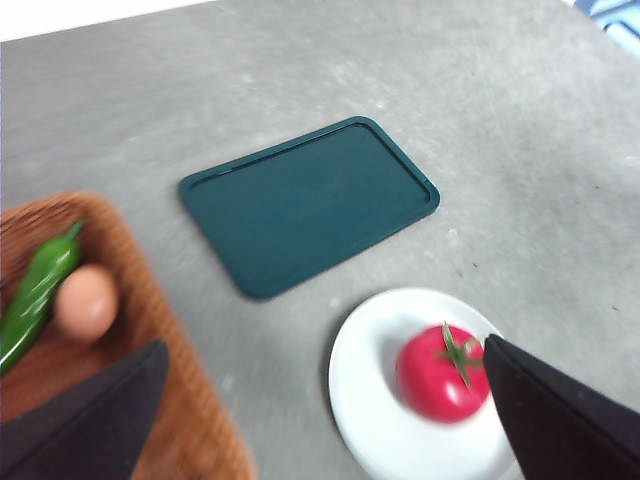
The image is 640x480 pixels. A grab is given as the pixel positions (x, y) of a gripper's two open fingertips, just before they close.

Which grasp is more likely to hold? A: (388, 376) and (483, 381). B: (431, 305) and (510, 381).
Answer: A

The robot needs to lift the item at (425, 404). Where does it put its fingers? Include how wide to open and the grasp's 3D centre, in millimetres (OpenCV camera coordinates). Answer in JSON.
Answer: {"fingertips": [[405, 332], [475, 426]], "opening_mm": 90, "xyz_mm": [92, 114, 377]}

